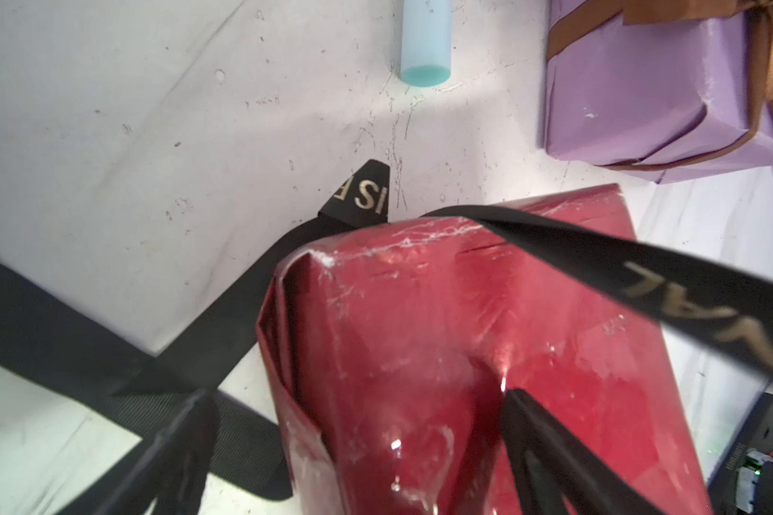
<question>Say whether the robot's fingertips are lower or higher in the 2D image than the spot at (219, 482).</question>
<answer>Higher.</answer>
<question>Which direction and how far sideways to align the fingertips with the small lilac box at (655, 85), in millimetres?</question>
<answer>147 millimetres right.</answer>
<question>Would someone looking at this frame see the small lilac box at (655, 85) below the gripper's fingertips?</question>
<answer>No.</answer>
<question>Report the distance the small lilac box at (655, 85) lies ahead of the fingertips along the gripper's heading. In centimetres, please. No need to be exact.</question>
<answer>11 centimetres.</answer>
